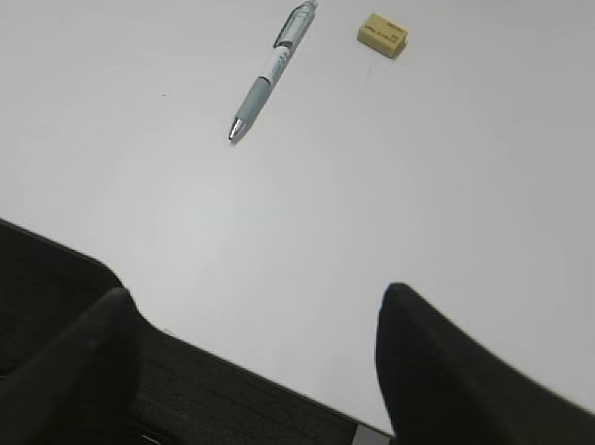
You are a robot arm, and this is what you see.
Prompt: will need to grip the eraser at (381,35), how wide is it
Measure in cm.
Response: About 2.4 centimetres.

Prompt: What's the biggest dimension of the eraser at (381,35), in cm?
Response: About 3.6 centimetres.

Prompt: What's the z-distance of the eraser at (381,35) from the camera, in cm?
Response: About 39.7 centimetres.

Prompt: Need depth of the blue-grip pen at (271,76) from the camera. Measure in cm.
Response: About 38.3 centimetres.

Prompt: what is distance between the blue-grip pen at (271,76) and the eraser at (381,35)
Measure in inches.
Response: About 3.6 inches.

